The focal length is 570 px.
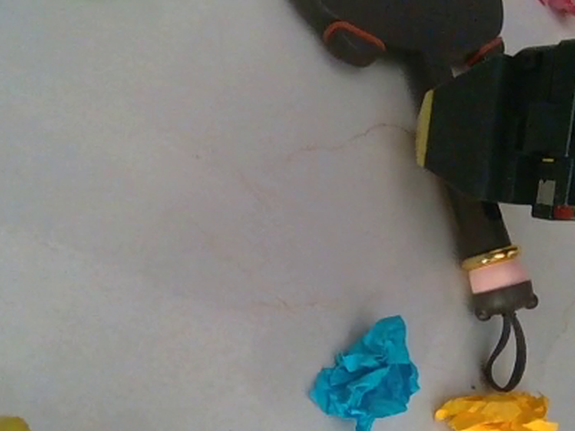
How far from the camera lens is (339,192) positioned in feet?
0.854

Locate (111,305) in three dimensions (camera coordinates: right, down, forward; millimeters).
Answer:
(-62, 32, 198)

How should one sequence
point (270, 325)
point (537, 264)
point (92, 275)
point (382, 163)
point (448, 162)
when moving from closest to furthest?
point (92, 275) < point (270, 325) < point (448, 162) < point (382, 163) < point (537, 264)

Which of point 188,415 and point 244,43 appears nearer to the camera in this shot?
point 188,415

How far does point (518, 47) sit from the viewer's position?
36.5cm

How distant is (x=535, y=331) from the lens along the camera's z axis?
0.299m

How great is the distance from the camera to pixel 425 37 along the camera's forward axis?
29.1 centimetres

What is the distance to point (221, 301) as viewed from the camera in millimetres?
218

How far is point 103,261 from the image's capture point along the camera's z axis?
0.201m

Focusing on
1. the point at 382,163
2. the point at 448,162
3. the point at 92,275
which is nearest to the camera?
the point at 92,275

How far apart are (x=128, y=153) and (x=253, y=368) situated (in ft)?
0.312

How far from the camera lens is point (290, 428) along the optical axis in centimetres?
21.7

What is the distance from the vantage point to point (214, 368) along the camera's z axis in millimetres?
209

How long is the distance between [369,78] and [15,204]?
0.179m

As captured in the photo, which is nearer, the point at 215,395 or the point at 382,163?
the point at 215,395

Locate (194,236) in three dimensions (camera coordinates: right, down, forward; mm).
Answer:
(-36, 8, 220)

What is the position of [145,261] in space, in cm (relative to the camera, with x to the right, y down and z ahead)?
(-5.2, 1.7, 20.9)

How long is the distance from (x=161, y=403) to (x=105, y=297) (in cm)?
4.2

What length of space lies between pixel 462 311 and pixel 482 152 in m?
0.088

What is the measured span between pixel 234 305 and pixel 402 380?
77 millimetres

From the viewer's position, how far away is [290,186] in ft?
0.816

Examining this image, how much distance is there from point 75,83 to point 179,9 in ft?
0.199

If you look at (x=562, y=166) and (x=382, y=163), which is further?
(x=382, y=163)
